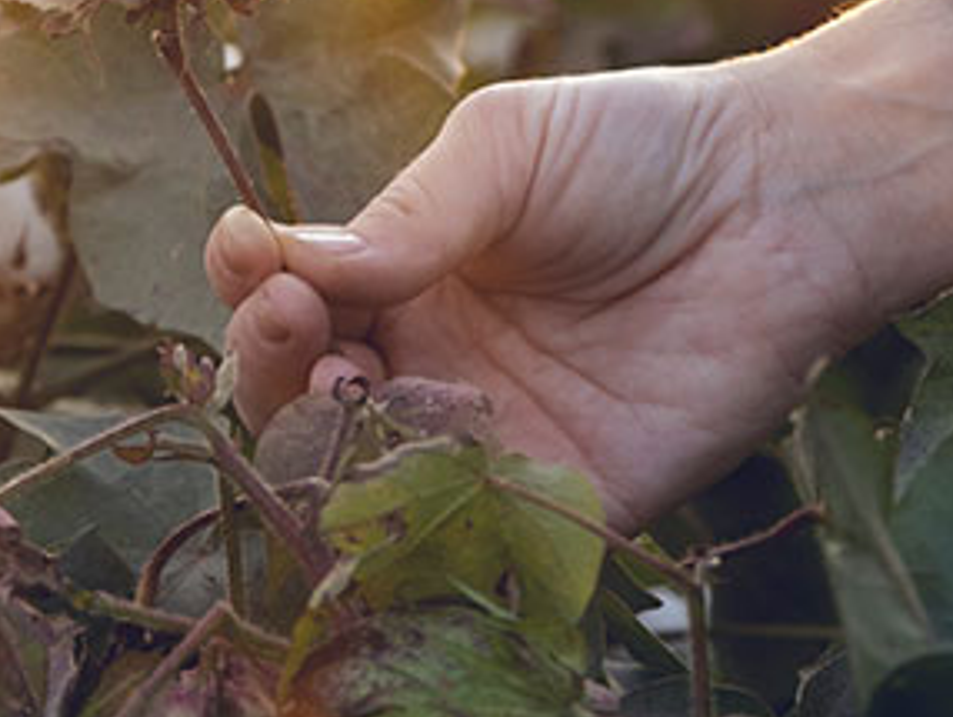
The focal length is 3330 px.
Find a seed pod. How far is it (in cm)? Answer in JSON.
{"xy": [434, 698], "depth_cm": 54.1}
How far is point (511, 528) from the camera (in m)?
0.561
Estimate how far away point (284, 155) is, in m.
0.716
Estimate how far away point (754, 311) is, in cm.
73.0
